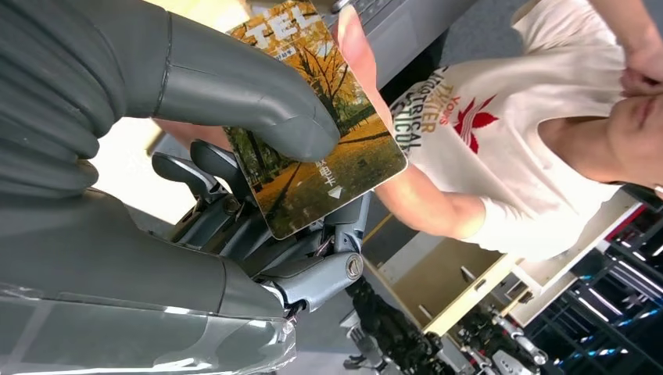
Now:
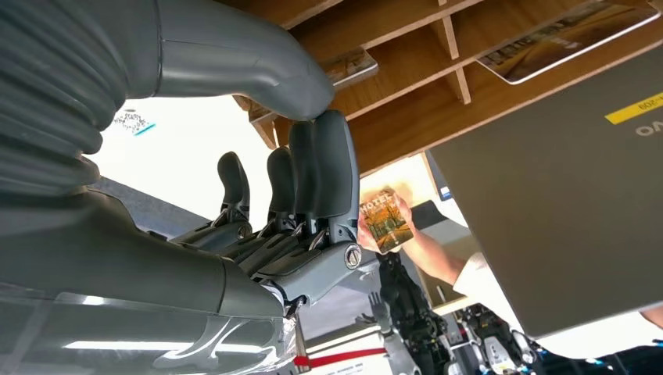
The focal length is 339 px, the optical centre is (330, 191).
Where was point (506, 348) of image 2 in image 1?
[516, 358]
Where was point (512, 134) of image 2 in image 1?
out of view
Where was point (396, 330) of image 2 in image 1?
[388, 359]
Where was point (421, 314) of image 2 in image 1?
[410, 336]
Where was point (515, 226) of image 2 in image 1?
out of view
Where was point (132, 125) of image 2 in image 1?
out of view
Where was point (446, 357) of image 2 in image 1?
[450, 372]
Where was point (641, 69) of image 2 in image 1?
out of view
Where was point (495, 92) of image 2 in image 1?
out of view
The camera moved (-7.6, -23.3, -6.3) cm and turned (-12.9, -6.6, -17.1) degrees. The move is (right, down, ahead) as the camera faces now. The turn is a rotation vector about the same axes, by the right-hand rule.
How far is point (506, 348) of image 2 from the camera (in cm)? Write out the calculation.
In image 1: (516, 358)
Lens distortion: small
Without the rotation = (516, 358) rotated by (12.9, 6.6, 17.1) degrees = (502, 329)
Shift in y = 329 − 348 = -19 px
Pixels from centre = 329 − 191 = 138 px
Depth = (focal length × move down − pixels from centre × move ahead) ÷ shift = (339 × (-23.3) − 138 × (-6.3)) ÷ (-19) = (-7898.7 − (-869.4)) ÷ (-19) = -7029.3 ÷ (-19) = 370.0 cm
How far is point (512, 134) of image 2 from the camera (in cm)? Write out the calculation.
In image 1: out of view, so can't triangulate
Depth ≈ 32.2 cm
